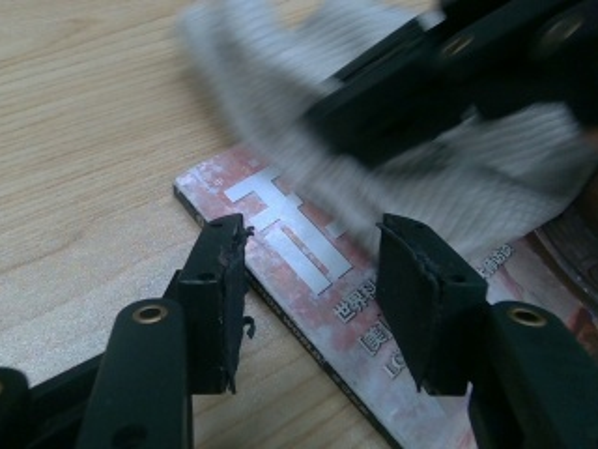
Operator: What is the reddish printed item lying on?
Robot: A light wood-grain surface
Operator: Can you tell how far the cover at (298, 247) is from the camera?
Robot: 11.5 centimeters.
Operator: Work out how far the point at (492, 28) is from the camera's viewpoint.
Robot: 8.4 centimeters.
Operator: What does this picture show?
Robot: Black robotic grippers are working over a printed book or magazine on a wooden surface, with a pale cloth resting over part of it.
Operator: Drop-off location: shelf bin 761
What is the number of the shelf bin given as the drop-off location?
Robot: The drop-off location is shelf bin 761.
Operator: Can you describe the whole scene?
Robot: A reddish printed book or magazine with large white lettering and smaller Asian characters lies on a light wood-grain surface. A pale, textured cloth covers part of it, with a blurry black gripper above the cloth. Two black gripper jaws reach in from the bottom of the view.
